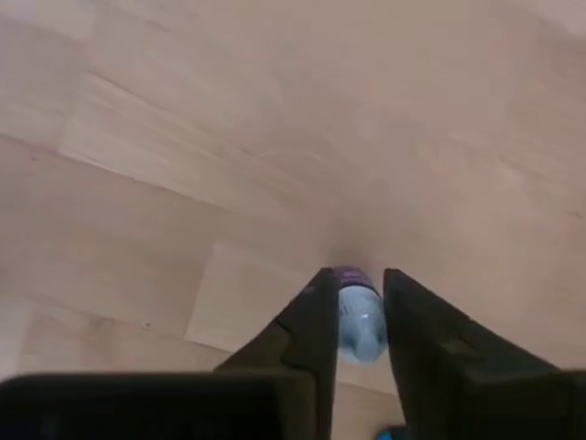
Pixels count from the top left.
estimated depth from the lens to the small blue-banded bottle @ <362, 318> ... 9 cm
